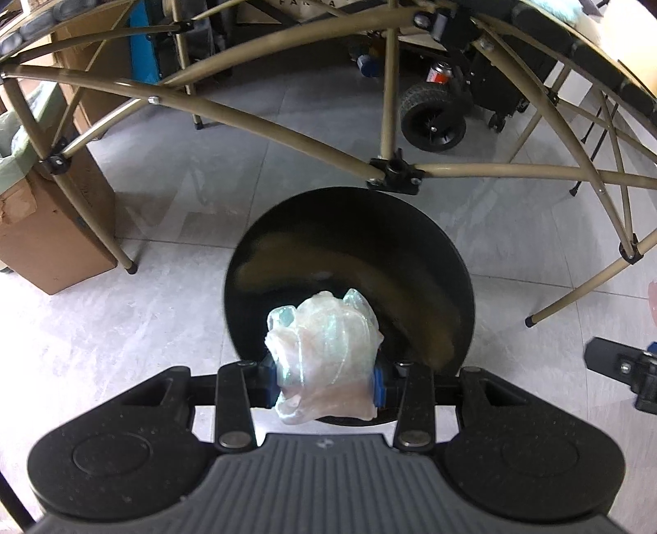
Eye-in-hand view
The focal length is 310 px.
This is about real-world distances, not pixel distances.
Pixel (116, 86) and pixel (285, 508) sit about 27.1 centimetres from each other.
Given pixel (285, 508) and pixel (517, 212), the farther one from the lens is pixel (517, 212).
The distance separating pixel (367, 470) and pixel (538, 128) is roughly 135.8 centimetres.
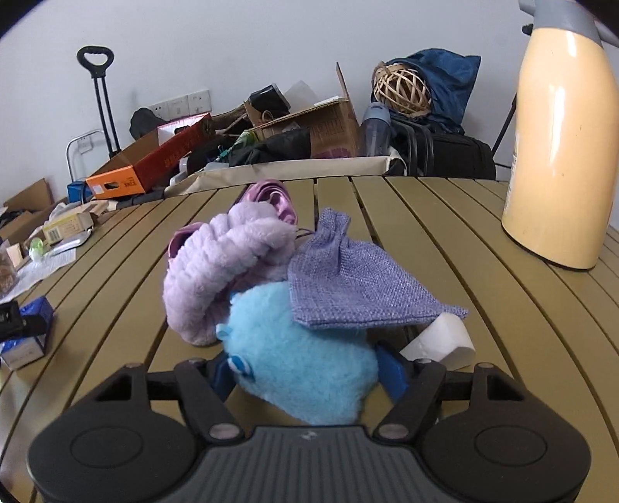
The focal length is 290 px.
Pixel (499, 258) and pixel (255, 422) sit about 25.9 centimetres from each other.
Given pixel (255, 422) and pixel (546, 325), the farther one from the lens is pixel (546, 325).
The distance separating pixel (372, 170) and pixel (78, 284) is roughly 51.4 centimetres.
